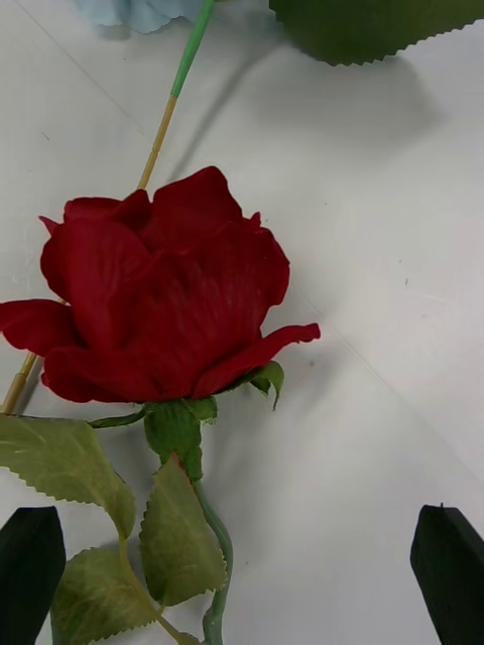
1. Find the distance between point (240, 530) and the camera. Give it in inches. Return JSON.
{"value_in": 6}
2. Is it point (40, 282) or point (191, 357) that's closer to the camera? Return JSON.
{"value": "point (191, 357)"}
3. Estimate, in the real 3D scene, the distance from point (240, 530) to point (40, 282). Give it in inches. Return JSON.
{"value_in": 5}
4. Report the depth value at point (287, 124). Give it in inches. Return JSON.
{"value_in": 7}
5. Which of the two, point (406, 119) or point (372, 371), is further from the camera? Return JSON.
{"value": "point (406, 119)"}
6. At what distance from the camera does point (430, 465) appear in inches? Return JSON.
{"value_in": 7}
